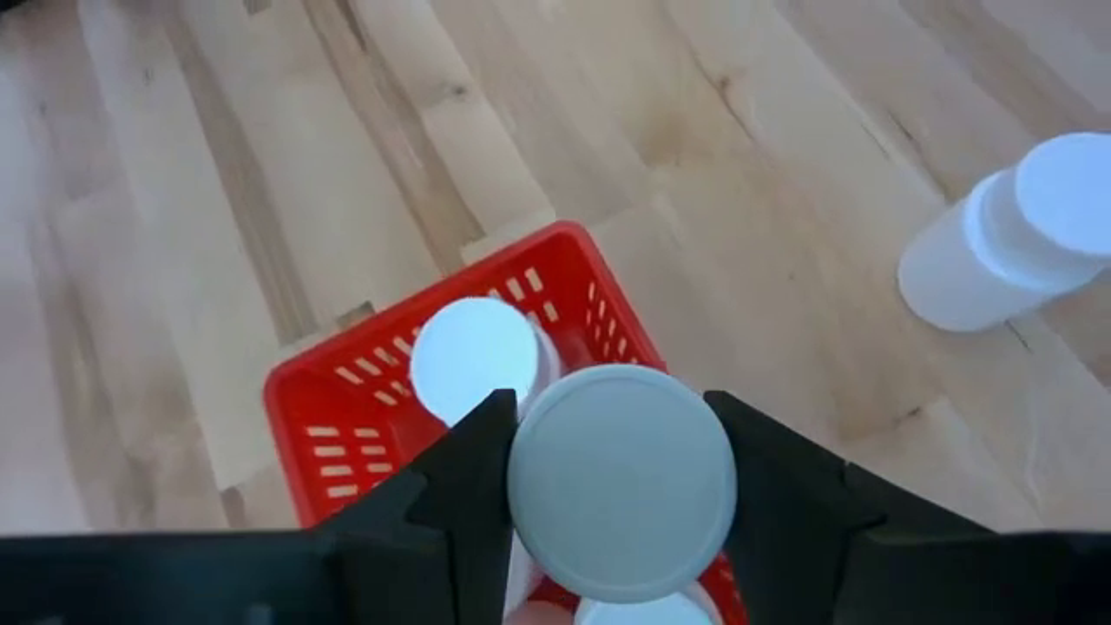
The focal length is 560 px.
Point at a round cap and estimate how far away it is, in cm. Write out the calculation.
Pixel: (622, 471)
Edges: (507, 483), (735, 483)
Size in pixels = 735 - 507 = 228 px
Real size: about 3.4 cm
Depth = focal length * real size / size in pixels = 560 * 3.4 / 228 = 8.4 cm
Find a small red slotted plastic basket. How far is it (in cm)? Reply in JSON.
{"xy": [353, 426], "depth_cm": 19.5}
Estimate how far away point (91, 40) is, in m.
0.294
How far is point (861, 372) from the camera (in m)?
0.199
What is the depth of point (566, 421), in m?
0.086
